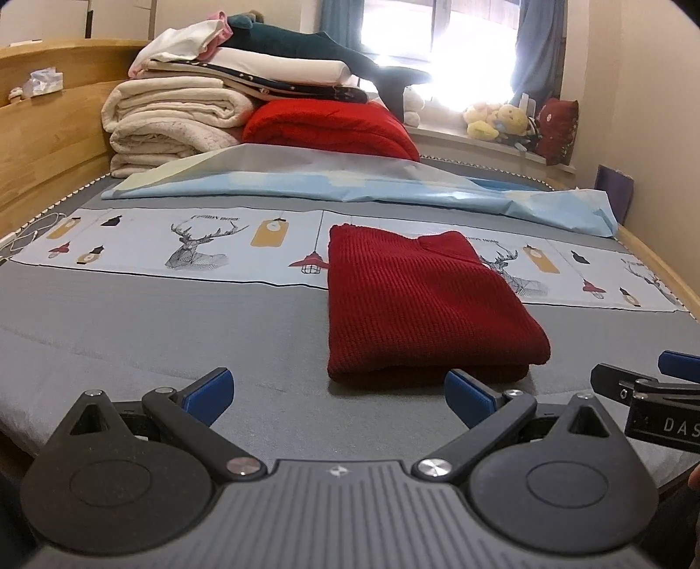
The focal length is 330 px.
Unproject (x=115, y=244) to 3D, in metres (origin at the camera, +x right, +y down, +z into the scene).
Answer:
(-0.511, -0.110, 0.603)

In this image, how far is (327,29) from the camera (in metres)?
1.58

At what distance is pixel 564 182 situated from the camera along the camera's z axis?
143.0 cm

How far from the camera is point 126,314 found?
0.43 m

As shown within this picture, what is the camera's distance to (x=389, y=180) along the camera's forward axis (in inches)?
39.45

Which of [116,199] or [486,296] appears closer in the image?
[486,296]

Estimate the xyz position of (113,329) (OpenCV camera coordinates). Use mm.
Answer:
(-342, 54, 399)

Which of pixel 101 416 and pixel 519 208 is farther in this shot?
pixel 519 208

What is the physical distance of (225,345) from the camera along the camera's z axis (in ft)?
1.33

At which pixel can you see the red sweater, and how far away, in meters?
(420,302), 0.363 meters

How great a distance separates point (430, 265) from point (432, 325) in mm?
100

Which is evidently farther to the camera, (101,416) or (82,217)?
(82,217)

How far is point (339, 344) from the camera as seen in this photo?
352mm

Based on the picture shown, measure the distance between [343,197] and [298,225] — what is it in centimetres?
22.7

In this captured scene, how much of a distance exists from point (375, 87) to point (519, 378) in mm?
1143

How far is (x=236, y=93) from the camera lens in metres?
0.93

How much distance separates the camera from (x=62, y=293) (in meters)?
0.45

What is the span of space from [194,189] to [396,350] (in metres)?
0.81
